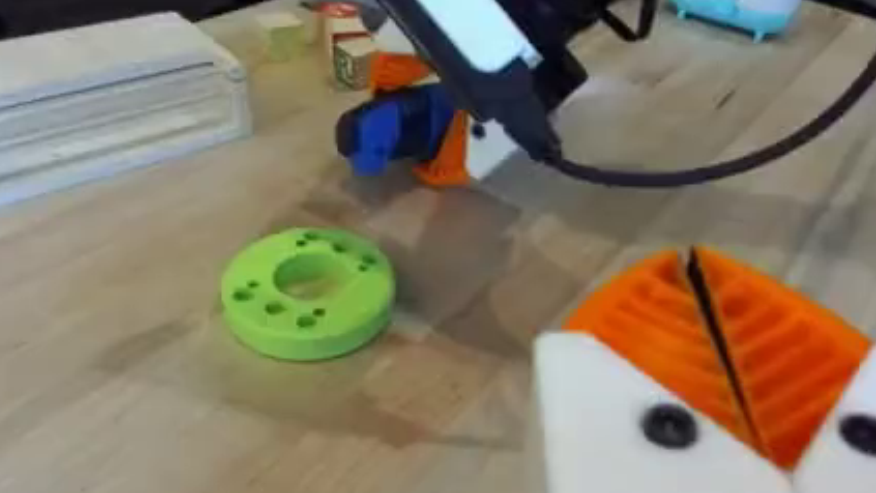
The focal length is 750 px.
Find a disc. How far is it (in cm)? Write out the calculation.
Location: (309, 291)
Edge pixels: (220, 295), (394, 295)
Apparent size = 394 - 220 = 174 px
Actual size ~ 8.7 cm
Depth = focal length * actual size / apparent size = 750 * 8.7 / 174 = 37.5 cm
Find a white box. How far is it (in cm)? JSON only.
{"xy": [67, 104], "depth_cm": 46.9}
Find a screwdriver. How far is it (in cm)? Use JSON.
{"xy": [398, 131], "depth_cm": 47.0}
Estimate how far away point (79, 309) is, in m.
0.39
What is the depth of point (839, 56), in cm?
77.4
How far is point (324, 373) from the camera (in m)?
0.37
